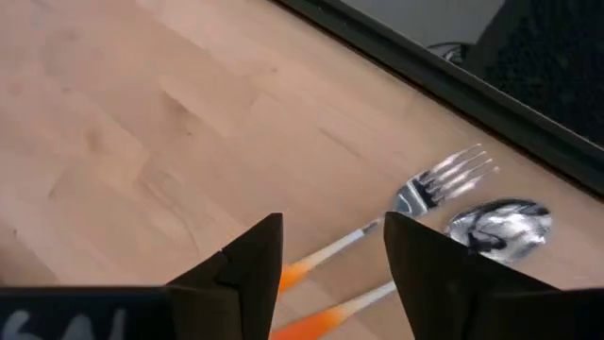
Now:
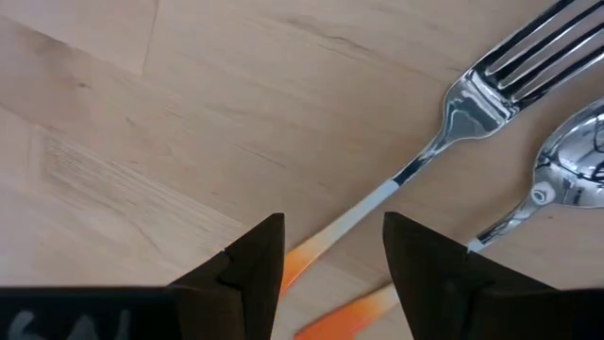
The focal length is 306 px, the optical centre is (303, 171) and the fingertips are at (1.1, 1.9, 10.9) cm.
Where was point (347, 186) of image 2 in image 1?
[333, 229]
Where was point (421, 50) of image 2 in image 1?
[389, 163]
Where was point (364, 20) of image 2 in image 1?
[363, 141]
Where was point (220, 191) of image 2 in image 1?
[252, 215]
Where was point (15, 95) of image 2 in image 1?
[143, 130]
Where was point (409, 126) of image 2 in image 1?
[374, 201]
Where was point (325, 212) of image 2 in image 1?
[315, 244]
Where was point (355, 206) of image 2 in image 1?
[335, 242]
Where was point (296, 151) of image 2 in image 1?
[307, 202]
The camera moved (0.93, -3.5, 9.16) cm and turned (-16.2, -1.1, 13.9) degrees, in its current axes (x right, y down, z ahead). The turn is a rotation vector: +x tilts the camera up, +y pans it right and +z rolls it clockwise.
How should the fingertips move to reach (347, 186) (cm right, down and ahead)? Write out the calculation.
Match in image 1: (333, 229)
Lens distortion: small
Corrected for the turn = (333, 229) rotated by (16.2, 1.1, -13.9) degrees = (341, 133)
Parallax in y = 133 - 186 = -53 px
Pixels from centre = 133 - 171 = -38 px
Depth = (focal length · move down - pixels from centre · move ahead) / parallax = (306 · (-3.5) - (-38) · 9.16) / (-53) = (-1071 - (-348.08)) / (-53) = -722.92 / (-53) = 13.6 cm
Right of the camera = (x - centre x) · depth / focal length = (347 - 303) · 13.6 / 306 = 2.0 cm
Down from the camera = (y - centre y) · depth / focal length = (186 - 171) · 13.6 / 306 = 0.7 cm
Offset = (right, down, depth) - fingertips = (2.0, 0.7, 13.6) - (1.1, 1.9, 10.9) = (0.9, -1.2, 2.7) cm
Between the fingers? no
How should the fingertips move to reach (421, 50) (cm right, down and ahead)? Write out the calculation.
Match in image 1: (389, 163)
Lens distortion: small
Corrected for the turn = (389, 163) rotated by (16.2, 1.1, -13.9) degrees = (385, 51)
Parallax in x = 385 - 421 = -36 px
Pixels from centre = 385 - 303 = 82 px
Depth = (focal length · move right - pixels from centre · move ahead) / parallax = (306 · 0.93 - 82 · 9.16) / (-36) = (284.58 - 751.12) / (-36) = -466.54 / (-36) = 13.0 cm
Right of the camera = (x - centre x) · depth / focal length = (421 - 303) · 13.0 / 306 = 5.0 cm
Down from the camera = (y - centre y) · depth / focal length = (50 - 171) · 13.0 / 306 = -5.1 cm
Offset = (right, down, depth) - fingertips = (5.0, -5.1, 13.0) - (1.1, 1.9, 10.9) = (3.9, -7.0, 2.1) cm
Between the fingers? no
